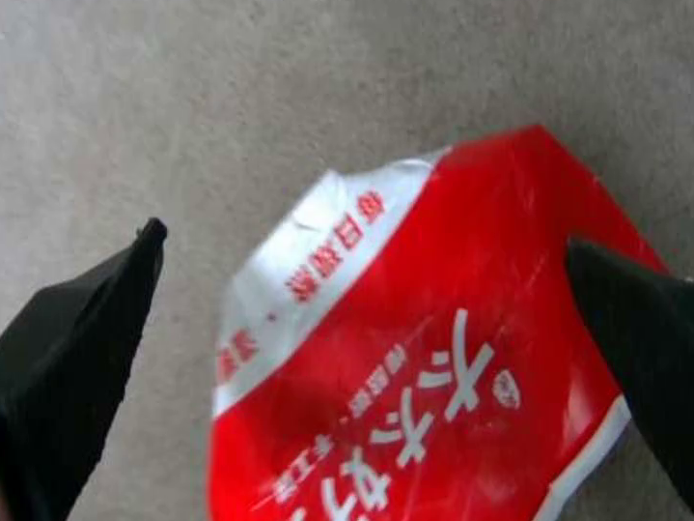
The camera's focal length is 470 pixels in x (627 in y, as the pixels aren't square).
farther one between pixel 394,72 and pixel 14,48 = pixel 14,48
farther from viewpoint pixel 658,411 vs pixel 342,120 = pixel 342,120
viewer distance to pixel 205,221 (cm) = 17.8
